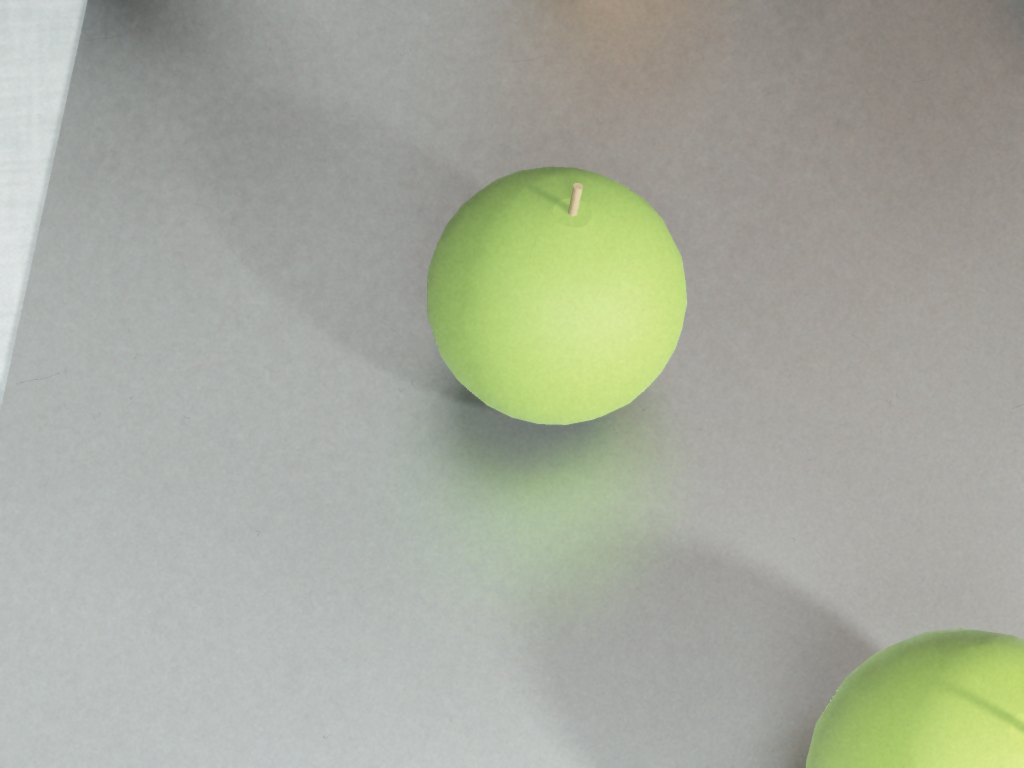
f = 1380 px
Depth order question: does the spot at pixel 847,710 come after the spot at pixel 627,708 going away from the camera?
No
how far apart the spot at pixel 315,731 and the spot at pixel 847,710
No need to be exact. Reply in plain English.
As the crow flies, the spot at pixel 315,731 to the spot at pixel 847,710 is 132 millimeters.
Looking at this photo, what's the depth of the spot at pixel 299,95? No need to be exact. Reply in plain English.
The picture puts the spot at pixel 299,95 at a depth of 489 millimeters.
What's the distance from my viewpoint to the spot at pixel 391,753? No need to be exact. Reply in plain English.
The spot at pixel 391,753 lies at roughly 349 millimeters from the camera.
